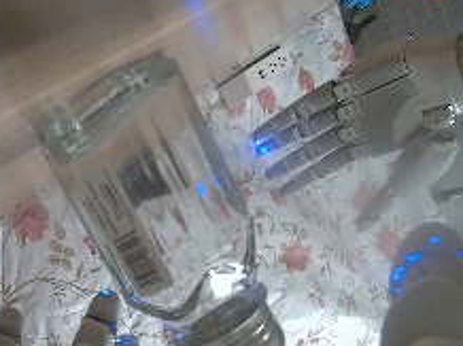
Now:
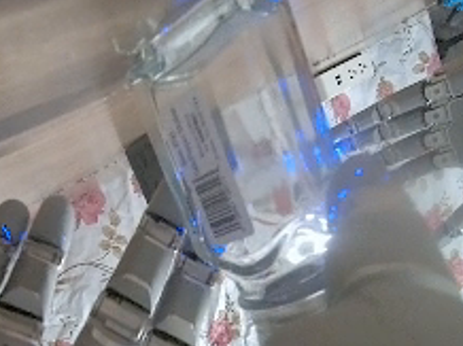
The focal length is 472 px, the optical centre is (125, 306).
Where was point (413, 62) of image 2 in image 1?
[327, 51]
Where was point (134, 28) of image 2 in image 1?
[47, 111]
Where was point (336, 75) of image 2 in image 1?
[259, 70]
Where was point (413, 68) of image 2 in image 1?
[328, 57]
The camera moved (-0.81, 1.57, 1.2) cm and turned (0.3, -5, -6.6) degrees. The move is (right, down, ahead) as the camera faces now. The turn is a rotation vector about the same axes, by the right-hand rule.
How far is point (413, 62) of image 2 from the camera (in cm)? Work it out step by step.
Match in image 1: (327, 51)
Lens distortion: small, but non-square pixels can throw off triangulation
Depth ≈ 94.2 cm
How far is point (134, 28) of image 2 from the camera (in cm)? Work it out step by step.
Match in image 1: (47, 111)
Lens distortion: small, but non-square pixels can throw off triangulation
Depth ≈ 11.8 cm
